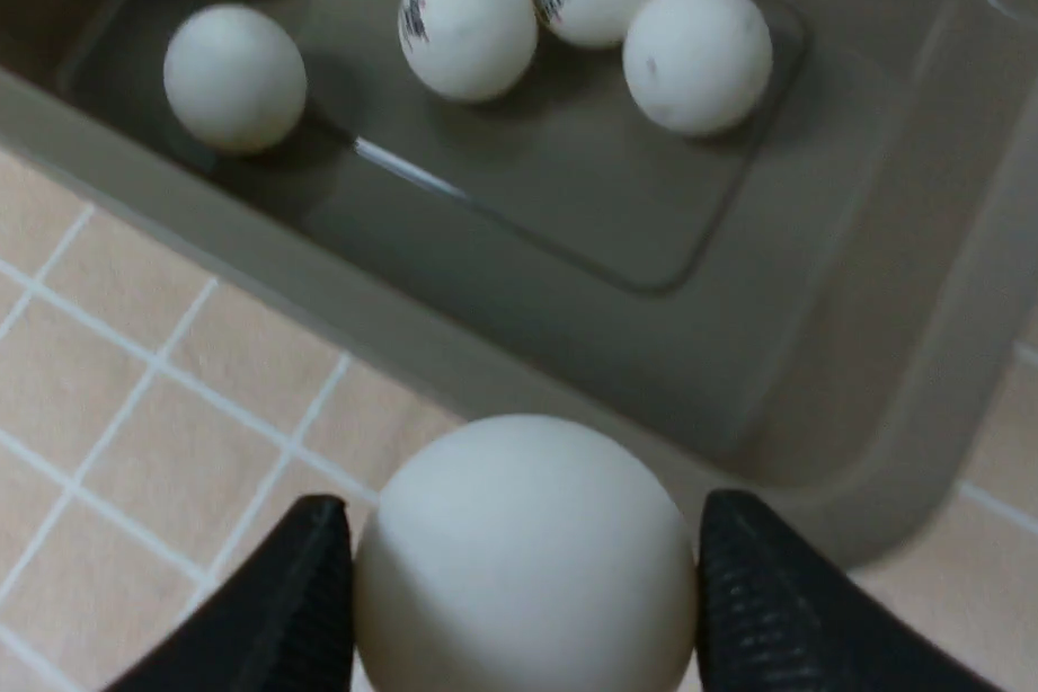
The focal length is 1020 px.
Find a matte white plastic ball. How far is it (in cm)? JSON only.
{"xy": [525, 586], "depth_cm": 9.9}
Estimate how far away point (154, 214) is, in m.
0.209
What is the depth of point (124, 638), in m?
0.269
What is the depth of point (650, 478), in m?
0.111
